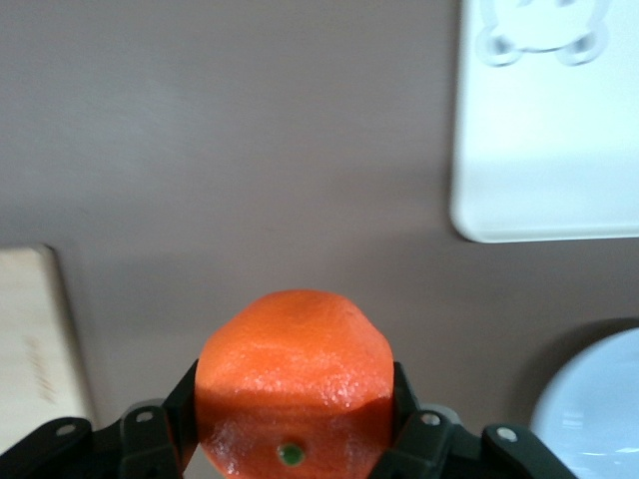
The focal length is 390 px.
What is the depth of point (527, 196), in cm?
35.8
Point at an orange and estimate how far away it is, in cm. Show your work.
Position in the image: (294, 376)
Endpoints: (195, 384), (392, 384)
Size in the image = 392 - 195 = 197 px
Actual size ≈ 7.0 cm
Depth = focal length * actual size / size in the image = 390 * 7.0 / 197 = 13.9 cm
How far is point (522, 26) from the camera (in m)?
0.323
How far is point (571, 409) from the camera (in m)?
0.406
